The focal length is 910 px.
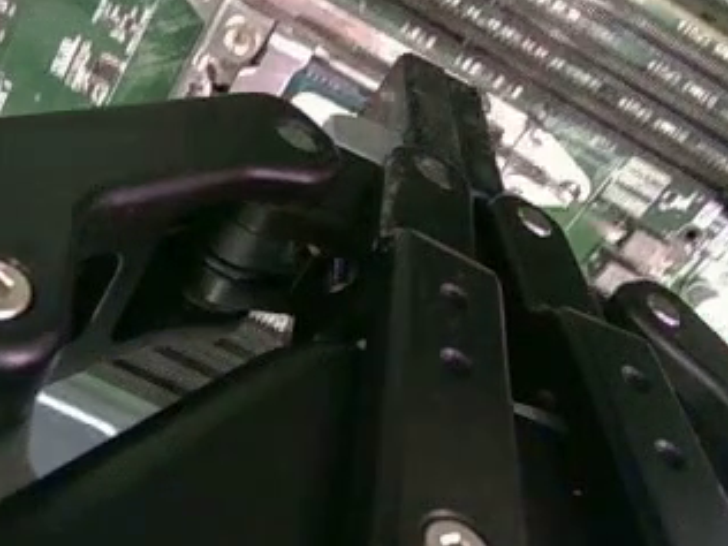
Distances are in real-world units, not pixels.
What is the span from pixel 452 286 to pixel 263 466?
0.100 feet

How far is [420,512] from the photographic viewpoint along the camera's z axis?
0.222ft

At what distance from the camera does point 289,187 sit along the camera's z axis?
0.105 metres

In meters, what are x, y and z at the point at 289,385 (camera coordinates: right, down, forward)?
(-0.007, 0.010, 0.083)

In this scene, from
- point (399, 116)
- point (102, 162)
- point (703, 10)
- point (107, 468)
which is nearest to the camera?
point (107, 468)

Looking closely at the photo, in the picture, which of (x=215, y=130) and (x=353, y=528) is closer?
(x=353, y=528)

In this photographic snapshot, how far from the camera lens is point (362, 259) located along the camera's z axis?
0.107m

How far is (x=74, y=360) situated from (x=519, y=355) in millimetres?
49

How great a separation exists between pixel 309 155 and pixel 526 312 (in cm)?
3.2

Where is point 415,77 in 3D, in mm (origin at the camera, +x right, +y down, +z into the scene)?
(9, -33, 150)

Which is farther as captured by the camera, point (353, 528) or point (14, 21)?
point (14, 21)

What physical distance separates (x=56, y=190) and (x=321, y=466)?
34 millimetres

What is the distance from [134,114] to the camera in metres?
0.098

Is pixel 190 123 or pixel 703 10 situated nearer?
pixel 190 123

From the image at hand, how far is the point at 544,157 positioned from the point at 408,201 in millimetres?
103

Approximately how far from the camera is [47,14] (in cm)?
19.5

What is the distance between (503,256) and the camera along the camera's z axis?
117 mm

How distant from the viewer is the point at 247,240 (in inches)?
4.19

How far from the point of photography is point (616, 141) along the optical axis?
20.2 cm

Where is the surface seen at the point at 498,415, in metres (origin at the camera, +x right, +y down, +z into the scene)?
(0.012, 0.012, 0.081)

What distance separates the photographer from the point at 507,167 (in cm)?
20.6

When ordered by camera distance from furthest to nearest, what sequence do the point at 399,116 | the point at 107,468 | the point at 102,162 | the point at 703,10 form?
the point at 703,10, the point at 399,116, the point at 102,162, the point at 107,468
